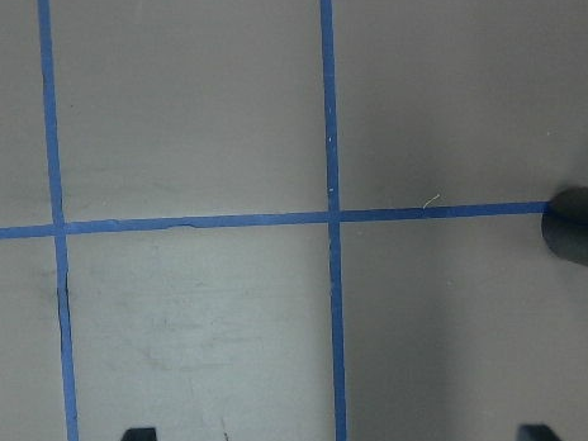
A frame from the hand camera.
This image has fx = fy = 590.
The z-distance from the camera to point (15,117) is 50.7 cm.
The Euclidean distance from point (491,169) to point (341,118) measures 13.6 cm.
Straight-line distance, point (581,260) to point (152,440): 39.9 cm.
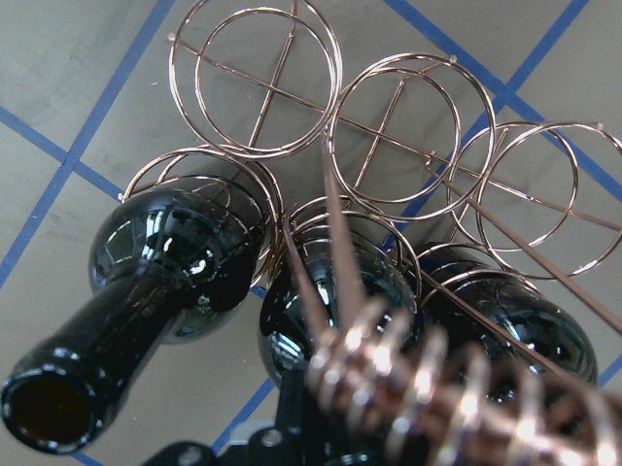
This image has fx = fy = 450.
The z-distance from the camera to point (127,321) is 13.8 cm.
The Euclidean distance from point (380,286) to point (127,321) measures 9.9 cm.
Straight-line distance, point (501,195) to point (327,239): 18.0 cm.
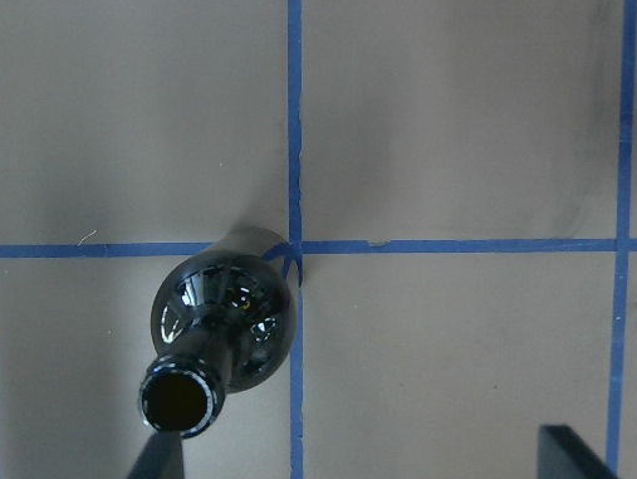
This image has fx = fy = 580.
The z-distance from the camera to point (515,133) is 42.5 cm.
The Euclidean distance from point (622,92) to point (515,133) measures 8.3 cm.
Straight-line distance, point (174,98) to point (478,160): 22.8 cm.
